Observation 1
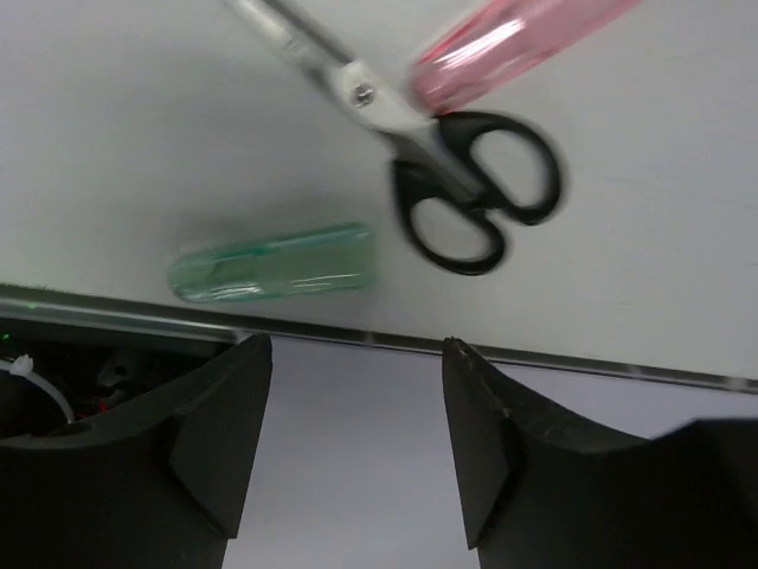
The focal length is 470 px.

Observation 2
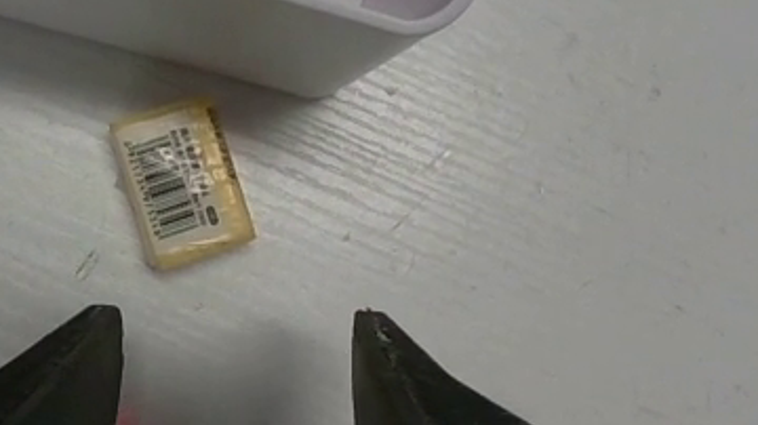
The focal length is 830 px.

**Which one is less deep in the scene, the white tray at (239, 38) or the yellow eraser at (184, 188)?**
The white tray is in front.

